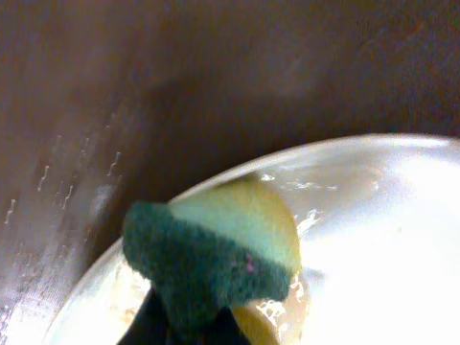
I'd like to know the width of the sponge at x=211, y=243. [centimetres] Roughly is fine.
That'd be about 3 cm.
